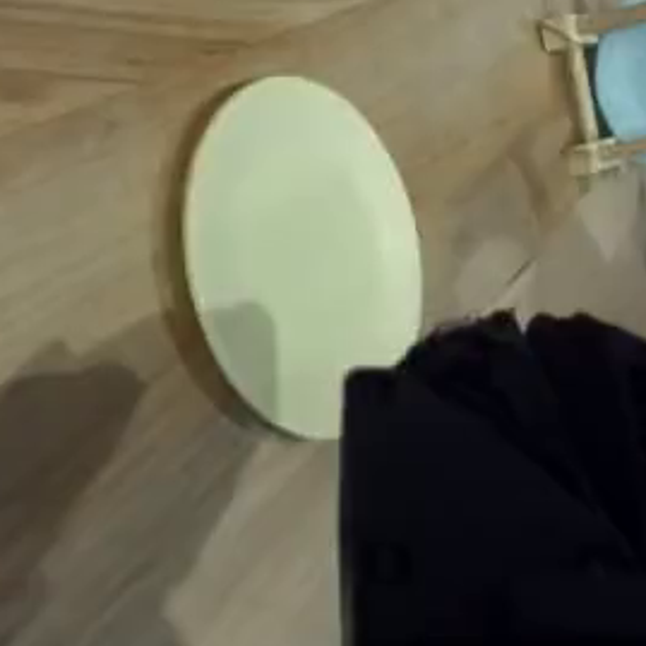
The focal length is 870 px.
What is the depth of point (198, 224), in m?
0.243
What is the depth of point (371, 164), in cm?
31.0
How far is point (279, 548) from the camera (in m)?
0.258
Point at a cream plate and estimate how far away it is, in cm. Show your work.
Location: (298, 214)
Opposite edges: (272, 77), (332, 438)
Apparent span = √((332 - 272)² + (438 - 77)²) = 366 px
True span ≈ 11.5 cm
Distance = focal length · true span / apparent span = 870 · 11.5 / 366 = 27.3 cm
